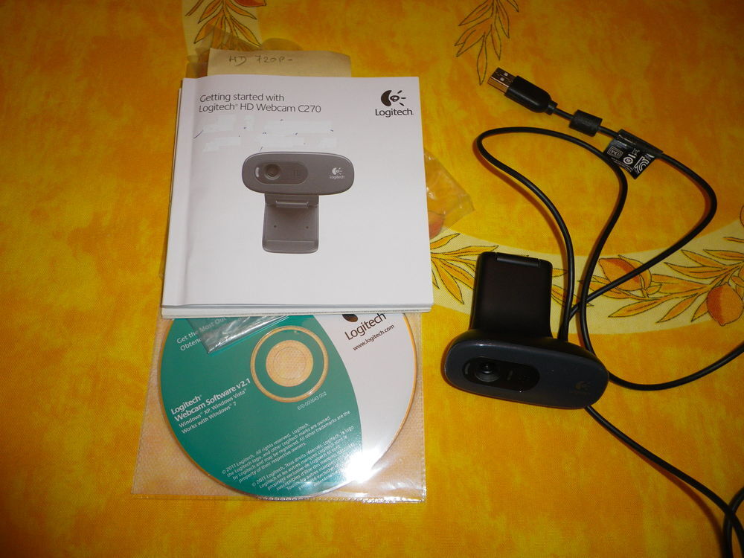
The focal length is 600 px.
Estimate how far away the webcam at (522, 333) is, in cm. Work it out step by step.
Edge pixels: (442, 372), (608, 372)
True size: about 7.7 cm
Size in the image = 608 - 442 = 166 px
Depth = focal length * true size / size in the image = 600 * 7.7 / 166 = 27.8 cm
